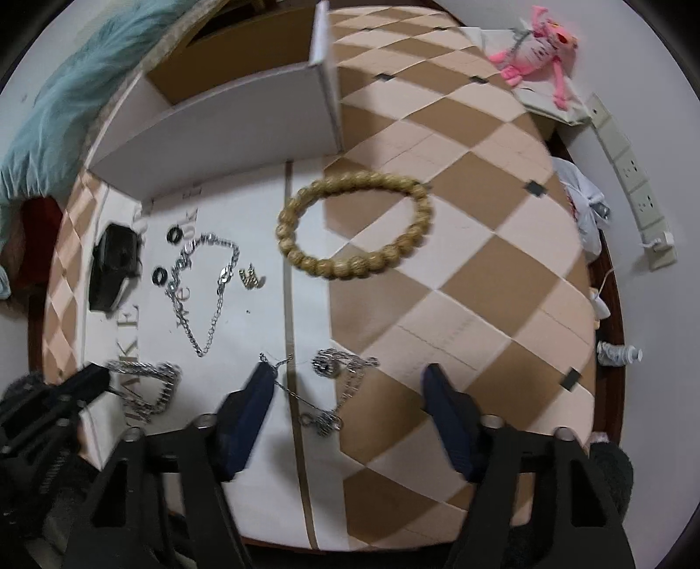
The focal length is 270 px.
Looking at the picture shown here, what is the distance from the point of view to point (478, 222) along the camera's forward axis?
0.449 ft

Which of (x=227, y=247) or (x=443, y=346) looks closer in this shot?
(x=443, y=346)

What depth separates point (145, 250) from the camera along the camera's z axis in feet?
0.539

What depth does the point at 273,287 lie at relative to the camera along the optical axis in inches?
5.72

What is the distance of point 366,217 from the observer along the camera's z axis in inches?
5.72

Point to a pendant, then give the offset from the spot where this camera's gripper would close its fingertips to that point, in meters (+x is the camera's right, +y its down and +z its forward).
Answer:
(324, 364), offset (-0.013, -0.003, 0.006)

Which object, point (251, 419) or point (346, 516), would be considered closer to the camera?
point (251, 419)

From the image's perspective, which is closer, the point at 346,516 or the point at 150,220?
the point at 346,516

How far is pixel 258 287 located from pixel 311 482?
115 millimetres

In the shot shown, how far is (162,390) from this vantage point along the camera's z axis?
144mm

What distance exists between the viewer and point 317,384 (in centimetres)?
13.4

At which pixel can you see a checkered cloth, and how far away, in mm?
(460, 262), 135 mm

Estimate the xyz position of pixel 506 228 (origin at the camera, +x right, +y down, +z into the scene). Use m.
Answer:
(0.092, -0.040, 0.134)

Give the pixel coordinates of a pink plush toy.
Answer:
[538, 44]

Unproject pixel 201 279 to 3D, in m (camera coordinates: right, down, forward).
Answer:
(-0.092, -0.012, 0.152)

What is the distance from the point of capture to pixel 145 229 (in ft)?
0.552

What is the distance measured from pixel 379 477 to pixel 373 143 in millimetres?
199

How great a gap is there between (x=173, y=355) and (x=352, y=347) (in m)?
0.118

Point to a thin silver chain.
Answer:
[210, 288]

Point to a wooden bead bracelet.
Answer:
[354,230]

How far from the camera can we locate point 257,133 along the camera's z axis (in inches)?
5.07

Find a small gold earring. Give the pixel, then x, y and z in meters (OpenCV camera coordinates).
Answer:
(250, 276), at (-0.056, -0.012, 0.148)

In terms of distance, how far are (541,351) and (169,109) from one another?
36.9 centimetres
